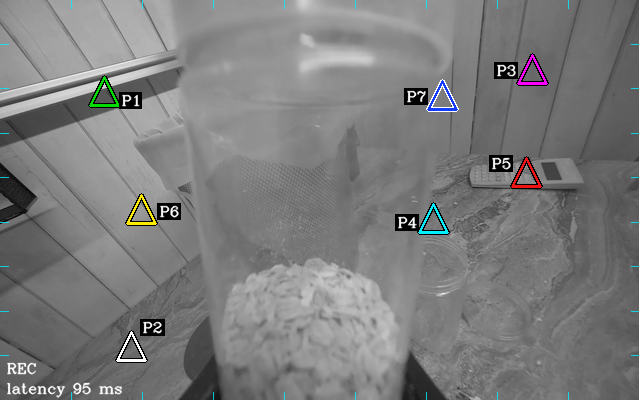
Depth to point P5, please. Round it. ~42 centimeters
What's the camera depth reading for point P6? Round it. ~50 centimeters
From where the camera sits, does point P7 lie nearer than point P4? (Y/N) N
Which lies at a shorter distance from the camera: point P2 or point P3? Point P2
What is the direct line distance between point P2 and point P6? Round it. ~25 centimeters
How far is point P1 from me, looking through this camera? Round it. ~43 centimeters
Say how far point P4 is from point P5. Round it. ~19 centimeters
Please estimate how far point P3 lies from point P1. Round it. ~86 centimeters
